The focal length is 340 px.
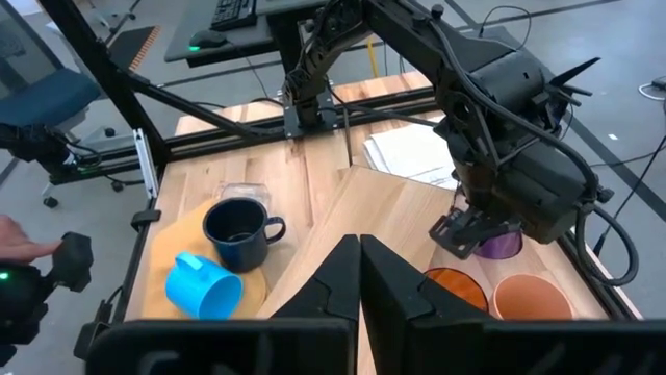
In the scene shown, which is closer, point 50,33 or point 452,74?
point 452,74

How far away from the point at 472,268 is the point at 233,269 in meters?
0.390

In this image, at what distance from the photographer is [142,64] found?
3.231 metres

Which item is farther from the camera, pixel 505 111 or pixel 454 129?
pixel 454 129

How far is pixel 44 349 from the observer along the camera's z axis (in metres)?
1.413

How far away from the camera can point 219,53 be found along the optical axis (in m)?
1.089

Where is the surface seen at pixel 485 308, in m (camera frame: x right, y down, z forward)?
(0.178, 0.135, 0.381)

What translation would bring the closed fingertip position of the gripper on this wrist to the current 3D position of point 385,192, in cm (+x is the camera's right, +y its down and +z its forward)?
(9.0, -1.5, 49.3)

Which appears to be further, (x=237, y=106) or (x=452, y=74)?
(x=237, y=106)

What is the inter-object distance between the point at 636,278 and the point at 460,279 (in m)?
1.400

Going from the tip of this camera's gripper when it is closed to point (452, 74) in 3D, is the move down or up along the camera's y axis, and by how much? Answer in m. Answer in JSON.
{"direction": "up", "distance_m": 0.121}

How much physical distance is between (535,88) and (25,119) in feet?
7.556

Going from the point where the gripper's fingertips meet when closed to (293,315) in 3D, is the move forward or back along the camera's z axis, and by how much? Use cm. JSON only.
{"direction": "back", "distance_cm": 5.0}

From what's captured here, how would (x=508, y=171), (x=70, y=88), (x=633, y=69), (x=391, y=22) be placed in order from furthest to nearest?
(x=633, y=69)
(x=70, y=88)
(x=391, y=22)
(x=508, y=171)

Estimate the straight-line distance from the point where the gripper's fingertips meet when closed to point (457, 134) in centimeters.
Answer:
25.2

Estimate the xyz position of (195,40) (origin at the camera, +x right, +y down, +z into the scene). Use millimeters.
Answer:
(-439, -491, 1095)

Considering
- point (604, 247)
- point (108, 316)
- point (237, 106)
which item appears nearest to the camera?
point (108, 316)

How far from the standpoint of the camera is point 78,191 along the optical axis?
6.781 feet

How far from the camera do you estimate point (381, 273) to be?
0.080m

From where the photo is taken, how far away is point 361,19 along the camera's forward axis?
38.3cm

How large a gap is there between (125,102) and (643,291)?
5.948 ft

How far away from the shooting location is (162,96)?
69.4 centimetres

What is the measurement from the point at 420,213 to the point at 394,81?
0.476m

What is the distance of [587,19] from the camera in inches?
107.66

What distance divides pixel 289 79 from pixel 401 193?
32.5cm

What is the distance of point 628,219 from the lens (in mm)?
1481

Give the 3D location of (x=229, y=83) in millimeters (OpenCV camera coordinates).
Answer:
(-802, -856, 2703)
